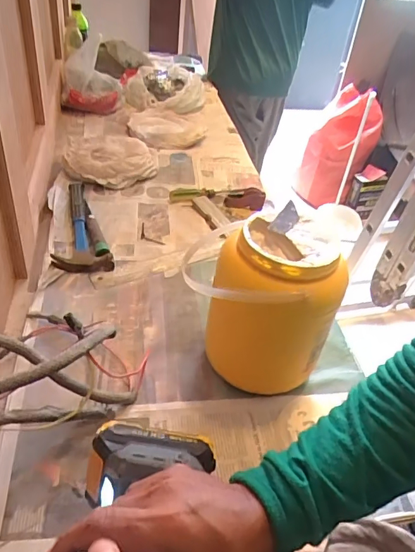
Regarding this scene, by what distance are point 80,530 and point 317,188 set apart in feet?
6.682

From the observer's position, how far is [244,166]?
42.69 inches

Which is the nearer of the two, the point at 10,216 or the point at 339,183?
the point at 10,216

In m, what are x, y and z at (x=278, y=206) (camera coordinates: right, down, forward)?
(0.322, -0.320, 2.074)

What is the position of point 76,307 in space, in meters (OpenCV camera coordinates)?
(-0.205, 0.050, 0.702)

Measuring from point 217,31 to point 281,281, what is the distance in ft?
6.304

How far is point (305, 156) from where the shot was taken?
203.7cm

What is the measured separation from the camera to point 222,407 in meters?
0.591

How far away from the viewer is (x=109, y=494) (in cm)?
38.3

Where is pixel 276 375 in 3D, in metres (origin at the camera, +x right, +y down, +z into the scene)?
(0.087, 0.125, 0.570)

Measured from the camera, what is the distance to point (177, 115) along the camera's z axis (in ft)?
3.929

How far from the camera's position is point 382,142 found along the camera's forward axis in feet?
6.598

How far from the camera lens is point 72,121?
1149 mm

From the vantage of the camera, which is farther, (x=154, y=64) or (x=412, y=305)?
(x=412, y=305)

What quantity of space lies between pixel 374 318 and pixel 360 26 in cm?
142.3

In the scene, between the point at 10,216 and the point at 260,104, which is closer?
the point at 10,216

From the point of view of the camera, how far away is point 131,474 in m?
0.385

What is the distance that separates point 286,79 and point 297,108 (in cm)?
49.2

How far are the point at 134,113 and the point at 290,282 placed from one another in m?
0.873

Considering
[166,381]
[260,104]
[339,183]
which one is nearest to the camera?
[166,381]

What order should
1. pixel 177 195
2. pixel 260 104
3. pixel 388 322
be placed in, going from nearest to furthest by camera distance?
pixel 177 195 → pixel 260 104 → pixel 388 322

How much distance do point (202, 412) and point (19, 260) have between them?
0.374m

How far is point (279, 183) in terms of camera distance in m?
2.038
